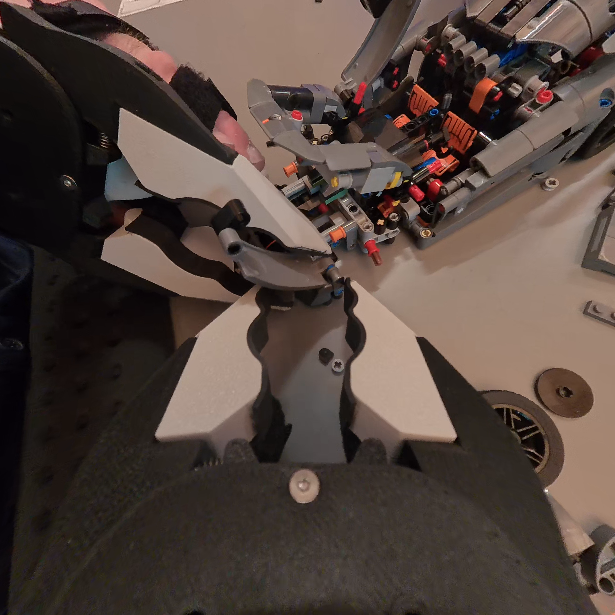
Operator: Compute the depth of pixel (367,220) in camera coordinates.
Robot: 15cm.
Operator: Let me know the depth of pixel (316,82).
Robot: 24cm.
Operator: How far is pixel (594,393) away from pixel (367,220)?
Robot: 15cm.
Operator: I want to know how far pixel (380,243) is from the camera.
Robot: 18cm.
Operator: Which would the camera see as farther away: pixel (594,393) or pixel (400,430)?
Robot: Pixel (594,393).
